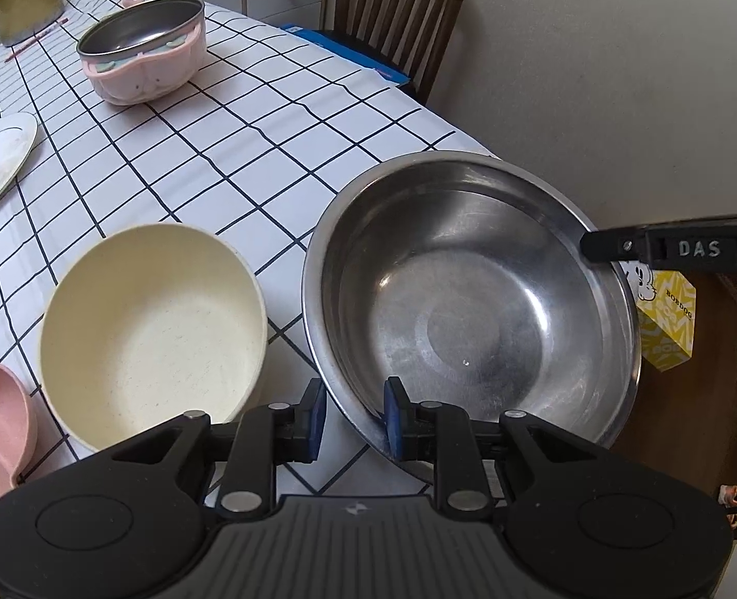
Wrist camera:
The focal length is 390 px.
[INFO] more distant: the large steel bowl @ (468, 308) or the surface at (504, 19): the surface at (504, 19)
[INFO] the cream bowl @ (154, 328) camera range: 19.5 cm
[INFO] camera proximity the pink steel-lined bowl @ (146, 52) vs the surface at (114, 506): the surface at (114, 506)
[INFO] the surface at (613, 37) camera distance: 55.4 cm
